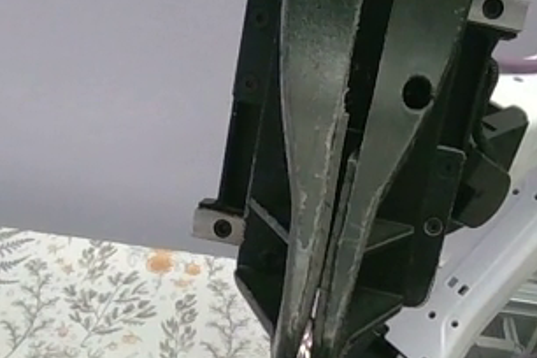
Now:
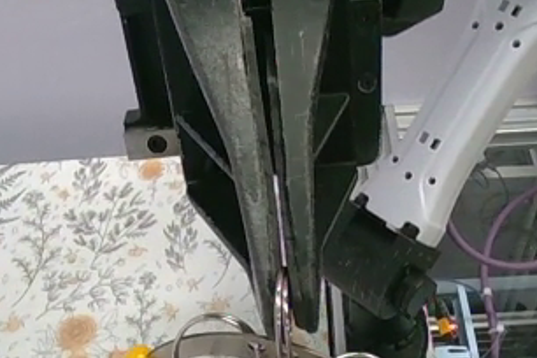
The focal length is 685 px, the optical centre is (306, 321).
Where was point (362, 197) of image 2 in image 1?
[384, 327]
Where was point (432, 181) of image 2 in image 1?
[455, 324]
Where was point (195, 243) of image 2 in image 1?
[192, 342]
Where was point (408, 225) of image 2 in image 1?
out of view
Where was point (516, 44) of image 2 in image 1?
out of view
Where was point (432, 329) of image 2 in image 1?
out of view
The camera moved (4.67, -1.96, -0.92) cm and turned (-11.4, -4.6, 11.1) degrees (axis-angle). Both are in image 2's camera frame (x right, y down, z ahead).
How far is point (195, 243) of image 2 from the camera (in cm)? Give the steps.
In image 1: (192, 342)
Lens distortion: small
With the camera's turn undone = (192, 342) rotated by (11.4, 4.6, -11.1) degrees = (240, 222)
Parallax in x = 240 - 195 = 45 px
Pixels from centre = 240 - 306 = -66 px
Depth = (focal length × move right - pixels from centre × move ahead) / parallax = (685 × 4.67 - (-66) × (-0.92)) / 45 = (3198.95 - 60.72) / 45 = 3138.23 / 45 = 69.7 cm
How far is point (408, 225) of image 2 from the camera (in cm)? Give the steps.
In image 1: out of view, so can't triangulate
Depth by eye ≈ 50.7 cm
